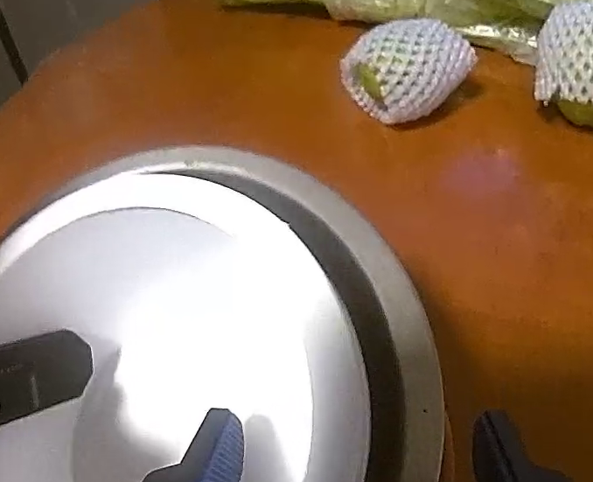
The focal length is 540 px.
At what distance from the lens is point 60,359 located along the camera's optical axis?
126 millimetres

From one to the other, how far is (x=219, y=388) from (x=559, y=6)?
0.790 ft

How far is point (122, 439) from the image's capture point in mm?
134

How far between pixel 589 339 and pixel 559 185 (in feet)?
0.280

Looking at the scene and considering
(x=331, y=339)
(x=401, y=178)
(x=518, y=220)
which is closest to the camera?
(x=331, y=339)

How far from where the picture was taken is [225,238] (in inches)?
4.43

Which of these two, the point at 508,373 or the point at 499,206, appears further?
the point at 499,206

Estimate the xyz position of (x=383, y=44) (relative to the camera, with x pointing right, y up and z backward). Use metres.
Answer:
(0.041, 0.097, -0.251)

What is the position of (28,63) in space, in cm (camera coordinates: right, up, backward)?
(-60.9, 40.2, -106.3)

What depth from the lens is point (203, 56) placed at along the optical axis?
1.215 ft

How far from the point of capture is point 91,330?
5.32 inches

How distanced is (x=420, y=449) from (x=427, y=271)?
0.405 ft

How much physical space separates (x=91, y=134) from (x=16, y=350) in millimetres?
236

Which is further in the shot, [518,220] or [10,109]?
[10,109]

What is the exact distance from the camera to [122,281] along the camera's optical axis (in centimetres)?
13.1

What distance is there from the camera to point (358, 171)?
0.255 m

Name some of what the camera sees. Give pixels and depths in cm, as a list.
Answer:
- plate (163, 313): 13.2 cm

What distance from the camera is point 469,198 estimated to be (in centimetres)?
23.3
